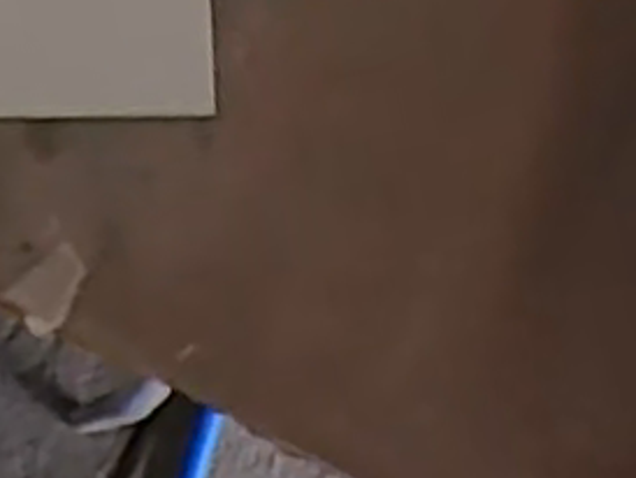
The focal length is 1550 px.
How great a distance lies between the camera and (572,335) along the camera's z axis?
1.411ft

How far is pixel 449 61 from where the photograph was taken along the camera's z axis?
0.427m

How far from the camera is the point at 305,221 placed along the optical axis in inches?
16.54

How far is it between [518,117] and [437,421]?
0.086 m

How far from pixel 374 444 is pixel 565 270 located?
2.80 inches

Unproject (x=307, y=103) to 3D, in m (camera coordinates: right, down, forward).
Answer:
(-0.003, -0.036, 0.420)

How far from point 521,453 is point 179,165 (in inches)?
4.81

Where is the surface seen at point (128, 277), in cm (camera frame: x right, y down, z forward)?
(-4.9, 1.0, 40.2)

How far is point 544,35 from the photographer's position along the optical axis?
0.429 m

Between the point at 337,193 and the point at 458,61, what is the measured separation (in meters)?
0.049

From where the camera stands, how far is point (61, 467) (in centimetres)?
114.4

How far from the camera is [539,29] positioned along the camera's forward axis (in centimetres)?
42.9

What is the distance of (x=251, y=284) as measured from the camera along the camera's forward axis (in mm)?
415

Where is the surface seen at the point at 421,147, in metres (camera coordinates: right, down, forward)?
(0.028, -0.025, 0.426)

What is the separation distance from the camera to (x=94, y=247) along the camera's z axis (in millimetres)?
405

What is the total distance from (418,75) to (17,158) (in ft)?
0.361

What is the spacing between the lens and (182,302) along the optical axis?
16.07 inches

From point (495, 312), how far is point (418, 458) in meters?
0.046
